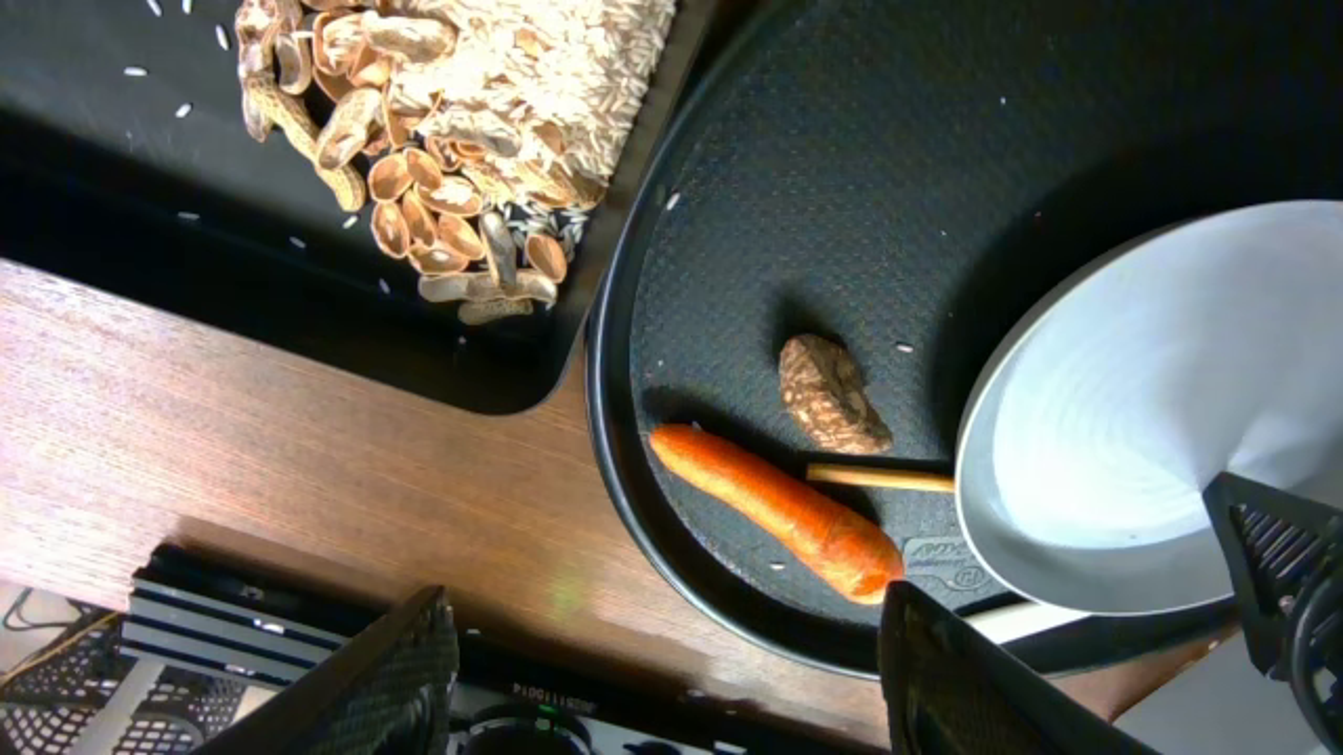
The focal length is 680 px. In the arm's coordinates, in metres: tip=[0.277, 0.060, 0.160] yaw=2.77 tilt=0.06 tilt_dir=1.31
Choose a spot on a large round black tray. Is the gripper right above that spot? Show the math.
Large round black tray: at (1029, 128)
Going straight down, the gripper lands at: (669, 238)
Offset right in the picture ~ 0.118 m
Offset up in the picture ~ 0.038 m
Picture right, in the arm's axes = (cos(yaw), sin(yaw)) = (cos(2.77), sin(2.77)) = (-0.932, 0.363)
Picture up, in the arm's axes = (-sin(yaw), cos(yaw)) = (-0.363, -0.932)
Move = offset right * picture right + offset up * picture up = 0.118 * (-0.932, 0.363) + 0.038 * (-0.363, -0.932) = (-0.124, 0.007) m
Target = tip + move = (0.277, 0.060) + (-0.124, 0.007) = (0.153, 0.067) m
Distance to move = sqrt((-0.124)**2 + 0.007**2) = 0.124 m
Lined up (within 0.02 m)? 0.124 >= 0.02, so no
